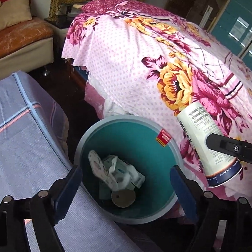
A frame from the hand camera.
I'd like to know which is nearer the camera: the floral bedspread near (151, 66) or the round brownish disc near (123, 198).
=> floral bedspread
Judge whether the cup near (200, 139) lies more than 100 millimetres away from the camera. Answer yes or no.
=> Yes
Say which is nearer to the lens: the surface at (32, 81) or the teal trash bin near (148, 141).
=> surface at (32, 81)
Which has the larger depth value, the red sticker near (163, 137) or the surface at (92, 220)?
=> red sticker near (163, 137)
